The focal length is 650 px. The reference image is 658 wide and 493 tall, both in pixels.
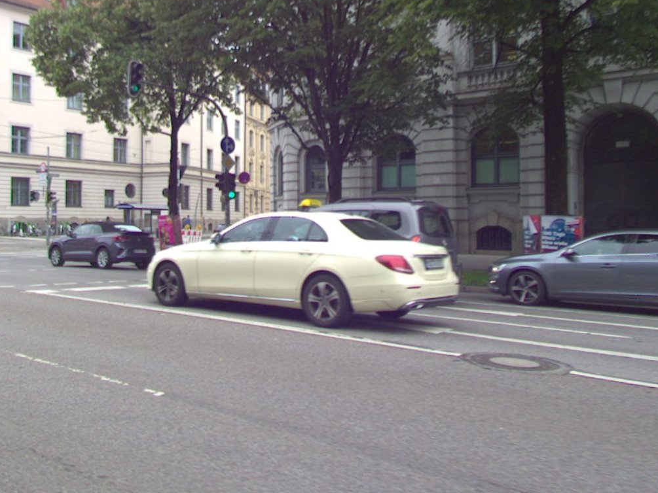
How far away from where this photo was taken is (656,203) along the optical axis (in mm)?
23343

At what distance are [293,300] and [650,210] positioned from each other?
61.3 feet

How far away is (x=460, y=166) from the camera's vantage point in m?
26.4

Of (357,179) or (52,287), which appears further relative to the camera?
(357,179)

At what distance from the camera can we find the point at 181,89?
66.7 feet

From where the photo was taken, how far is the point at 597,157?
24242 millimetres

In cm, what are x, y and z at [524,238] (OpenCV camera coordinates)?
(464, -21, 1646)

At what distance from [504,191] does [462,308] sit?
1870cm

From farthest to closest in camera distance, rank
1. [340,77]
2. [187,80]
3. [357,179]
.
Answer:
[357,179] > [187,80] > [340,77]

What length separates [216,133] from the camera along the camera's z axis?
6955cm

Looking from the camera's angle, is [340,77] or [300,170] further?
[300,170]

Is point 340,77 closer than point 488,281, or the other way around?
point 488,281

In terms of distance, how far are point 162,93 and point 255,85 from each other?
4.37m

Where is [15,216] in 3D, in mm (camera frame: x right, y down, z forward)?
(-25087, -2225, 49670)

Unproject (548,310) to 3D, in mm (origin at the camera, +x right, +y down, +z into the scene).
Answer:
(3563, 1008, 11341)

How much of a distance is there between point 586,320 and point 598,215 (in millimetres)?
15722

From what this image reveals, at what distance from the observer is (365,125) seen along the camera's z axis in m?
22.6

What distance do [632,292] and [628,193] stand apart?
13454mm

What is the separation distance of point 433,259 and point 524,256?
956cm

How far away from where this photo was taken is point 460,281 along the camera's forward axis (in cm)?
762

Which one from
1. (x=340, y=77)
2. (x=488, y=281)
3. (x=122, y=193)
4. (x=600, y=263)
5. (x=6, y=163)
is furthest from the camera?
(x=122, y=193)

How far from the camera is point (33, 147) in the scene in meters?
50.8

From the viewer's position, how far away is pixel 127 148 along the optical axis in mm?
58806
